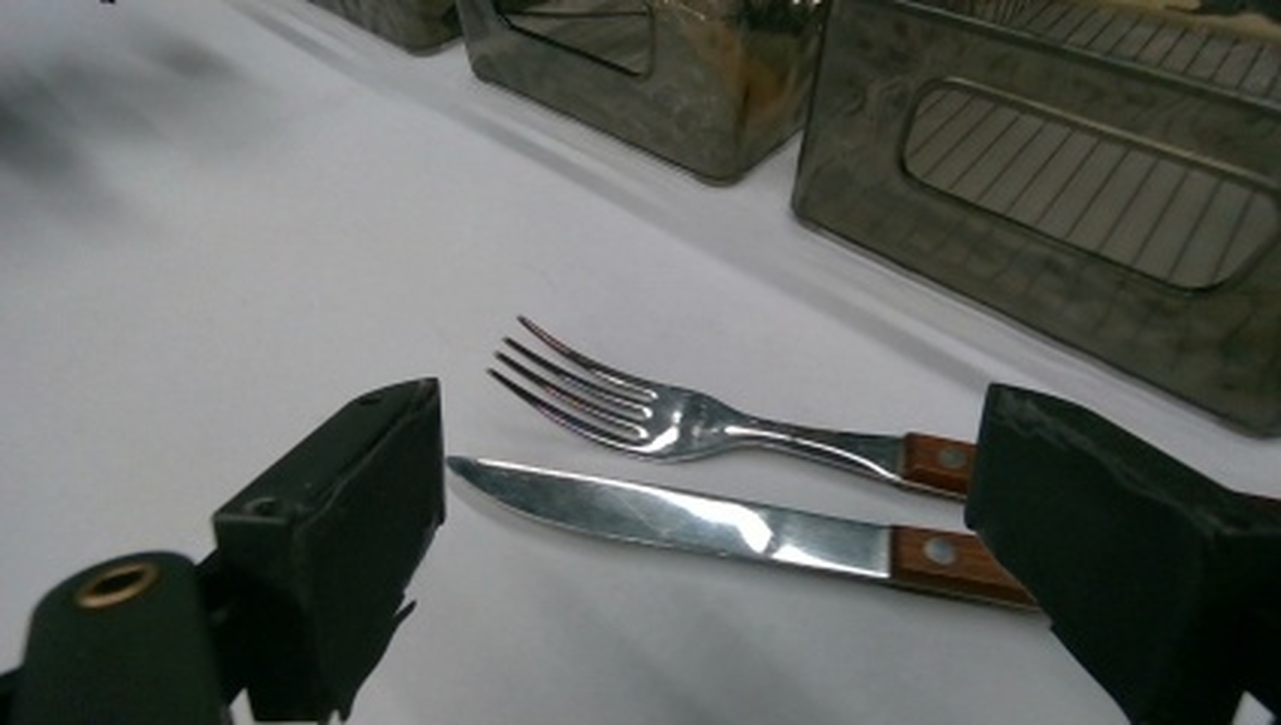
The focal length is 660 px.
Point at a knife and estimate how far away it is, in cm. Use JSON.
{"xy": [922, 560], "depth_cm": 14.1}
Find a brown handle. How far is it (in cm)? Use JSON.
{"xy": [935, 457], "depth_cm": 15.7}
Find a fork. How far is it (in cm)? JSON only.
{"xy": [660, 421], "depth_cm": 17.5}
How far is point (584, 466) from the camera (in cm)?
16.8
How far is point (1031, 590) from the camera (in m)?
0.081
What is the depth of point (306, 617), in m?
0.061
